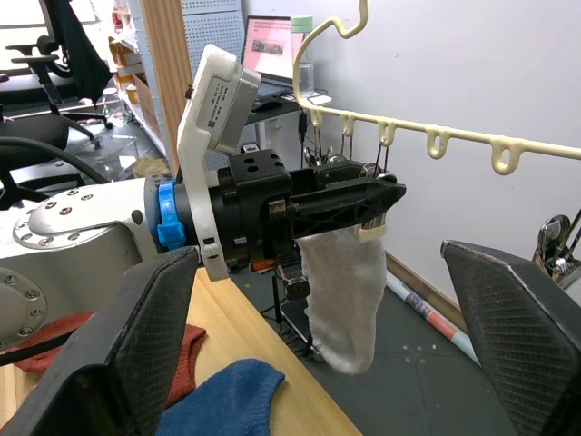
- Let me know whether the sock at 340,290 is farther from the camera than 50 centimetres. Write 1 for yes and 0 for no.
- 0
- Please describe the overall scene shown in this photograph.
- A robot arm with a black gripper reaches towards a cream-coloured hanger with metal clips, from which a pale sock hangs. Red and blue fabric items lie on a wooden table below, and the dark jaws of another gripper frame the view. Office chairs and a desk with a computer are visible in the background.
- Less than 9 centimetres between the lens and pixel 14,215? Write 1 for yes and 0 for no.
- 0
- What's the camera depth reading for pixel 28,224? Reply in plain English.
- The estimated depth of pixel 28,224 from the camera is 16.5 centimetres.
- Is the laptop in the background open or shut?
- Open
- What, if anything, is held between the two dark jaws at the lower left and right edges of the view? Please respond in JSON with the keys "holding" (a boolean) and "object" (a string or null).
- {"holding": false, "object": null}
